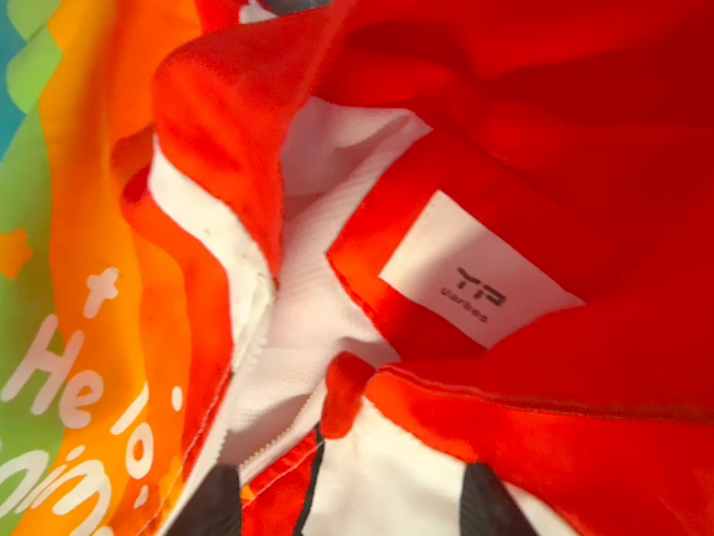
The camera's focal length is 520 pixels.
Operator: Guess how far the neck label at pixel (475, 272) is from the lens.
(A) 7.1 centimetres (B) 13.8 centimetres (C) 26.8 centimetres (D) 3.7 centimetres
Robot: B
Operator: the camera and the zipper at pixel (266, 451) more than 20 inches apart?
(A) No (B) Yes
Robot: A
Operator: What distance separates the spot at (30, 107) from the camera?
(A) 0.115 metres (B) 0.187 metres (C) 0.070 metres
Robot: B
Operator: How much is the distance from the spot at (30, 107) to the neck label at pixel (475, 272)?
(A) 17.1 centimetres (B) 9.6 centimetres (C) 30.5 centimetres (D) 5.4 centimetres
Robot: A
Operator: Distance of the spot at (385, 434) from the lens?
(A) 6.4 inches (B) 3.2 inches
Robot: A
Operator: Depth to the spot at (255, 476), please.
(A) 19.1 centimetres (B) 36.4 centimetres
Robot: A
